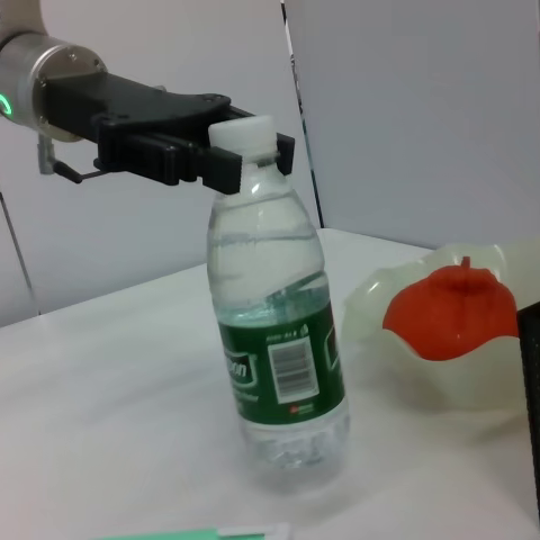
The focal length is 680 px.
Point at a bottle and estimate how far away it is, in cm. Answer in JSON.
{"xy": [275, 338], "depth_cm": 34.1}
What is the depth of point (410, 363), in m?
0.42
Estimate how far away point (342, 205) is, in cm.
92.2
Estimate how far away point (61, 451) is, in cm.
49.0
